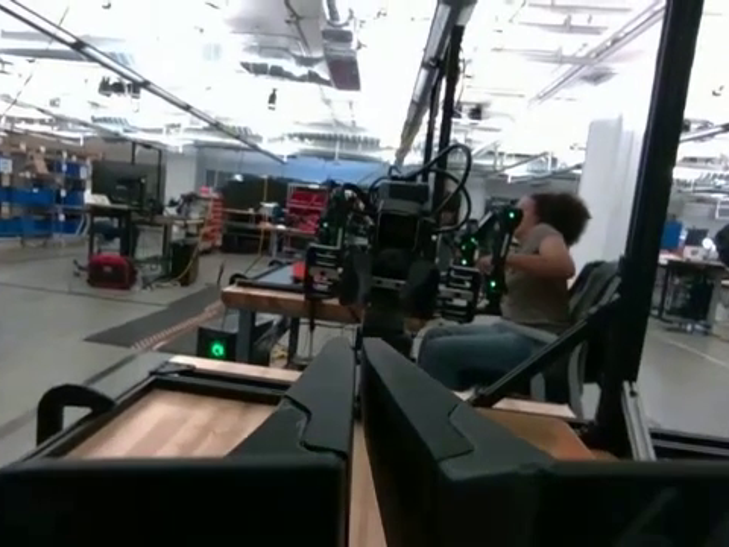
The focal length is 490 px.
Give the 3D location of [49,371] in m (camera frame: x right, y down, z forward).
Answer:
(-1.936, 0.602, 2.845)

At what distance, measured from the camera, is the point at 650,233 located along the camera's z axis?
0.737 m

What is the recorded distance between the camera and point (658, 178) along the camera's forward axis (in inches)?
28.71

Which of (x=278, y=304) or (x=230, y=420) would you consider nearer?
(x=230, y=420)

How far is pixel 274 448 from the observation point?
2.36 inches

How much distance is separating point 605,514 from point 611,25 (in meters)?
5.366

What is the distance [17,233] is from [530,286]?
560.5cm

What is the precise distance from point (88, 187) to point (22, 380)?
3.461m

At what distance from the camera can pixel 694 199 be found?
5.412 meters

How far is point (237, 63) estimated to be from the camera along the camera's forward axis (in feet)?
17.123

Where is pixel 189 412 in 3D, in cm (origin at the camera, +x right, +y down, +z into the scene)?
(-26.6, 21.1, 72.2)

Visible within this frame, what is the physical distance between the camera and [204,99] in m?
5.498

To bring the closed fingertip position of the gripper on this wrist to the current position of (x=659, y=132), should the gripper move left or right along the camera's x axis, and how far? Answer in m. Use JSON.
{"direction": "right", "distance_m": 0.412}

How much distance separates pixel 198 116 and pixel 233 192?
93.3 cm

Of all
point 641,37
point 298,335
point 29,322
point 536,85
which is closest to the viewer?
point 298,335

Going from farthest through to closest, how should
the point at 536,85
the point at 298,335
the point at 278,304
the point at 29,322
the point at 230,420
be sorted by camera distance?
the point at 536,85 → the point at 29,322 → the point at 298,335 → the point at 278,304 → the point at 230,420

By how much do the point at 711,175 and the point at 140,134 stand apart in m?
6.226

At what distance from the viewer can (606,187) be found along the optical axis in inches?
195.02

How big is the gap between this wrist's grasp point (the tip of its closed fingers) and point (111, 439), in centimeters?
63.0

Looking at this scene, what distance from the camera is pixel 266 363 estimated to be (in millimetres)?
2447

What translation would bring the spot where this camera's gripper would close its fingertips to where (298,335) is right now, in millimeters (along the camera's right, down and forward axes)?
(-387, 334, 2700)

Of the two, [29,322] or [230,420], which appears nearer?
[230,420]

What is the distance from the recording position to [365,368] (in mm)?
92

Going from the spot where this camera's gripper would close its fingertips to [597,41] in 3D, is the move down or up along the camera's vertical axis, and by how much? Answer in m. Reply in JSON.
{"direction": "up", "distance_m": 2.149}

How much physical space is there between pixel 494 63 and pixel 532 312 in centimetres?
389.7

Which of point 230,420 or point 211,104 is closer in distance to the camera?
point 230,420

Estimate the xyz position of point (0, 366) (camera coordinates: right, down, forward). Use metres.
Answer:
(-2.218, 0.570, 2.793)
